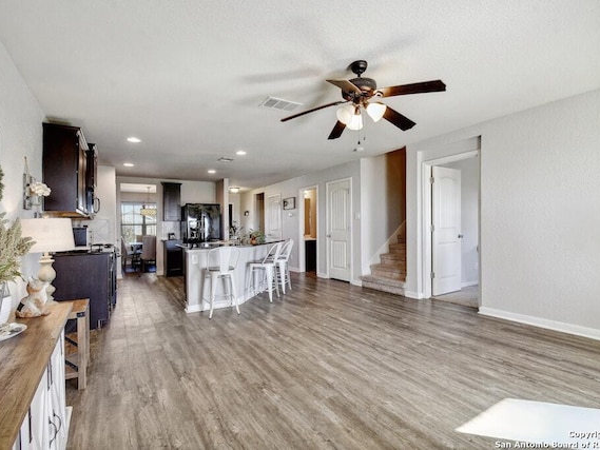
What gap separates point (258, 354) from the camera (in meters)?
2.99

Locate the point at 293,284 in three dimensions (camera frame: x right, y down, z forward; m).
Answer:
(-0.13, 1.22, 6.57)

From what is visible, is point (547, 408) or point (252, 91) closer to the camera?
point (547, 408)

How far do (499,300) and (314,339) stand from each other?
2.47 metres

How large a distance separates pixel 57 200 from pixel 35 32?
1883 mm

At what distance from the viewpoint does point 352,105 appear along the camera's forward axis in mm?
2694

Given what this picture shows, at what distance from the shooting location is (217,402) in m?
2.20

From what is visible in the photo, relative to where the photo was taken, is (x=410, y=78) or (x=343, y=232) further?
(x=343, y=232)

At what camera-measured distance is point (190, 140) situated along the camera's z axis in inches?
187

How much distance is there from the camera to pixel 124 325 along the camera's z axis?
3.93 m

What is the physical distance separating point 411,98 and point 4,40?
3375 millimetres

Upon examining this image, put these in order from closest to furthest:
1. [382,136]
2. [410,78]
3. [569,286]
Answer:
[410,78] < [569,286] < [382,136]

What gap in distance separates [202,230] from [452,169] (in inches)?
240

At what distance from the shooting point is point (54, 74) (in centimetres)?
267

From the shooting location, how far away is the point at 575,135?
3337 millimetres

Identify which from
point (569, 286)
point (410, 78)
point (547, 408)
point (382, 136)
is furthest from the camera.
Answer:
point (382, 136)

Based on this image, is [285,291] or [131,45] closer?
[131,45]

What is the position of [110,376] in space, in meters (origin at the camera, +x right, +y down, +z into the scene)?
(-1.54, 1.23, 2.58)

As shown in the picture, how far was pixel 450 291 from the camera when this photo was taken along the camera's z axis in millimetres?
5430

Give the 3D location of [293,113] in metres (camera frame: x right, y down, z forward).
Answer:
(-0.07, -1.31, 3.72)

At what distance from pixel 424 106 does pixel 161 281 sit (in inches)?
246

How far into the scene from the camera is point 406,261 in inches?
217

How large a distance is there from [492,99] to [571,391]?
2737 mm
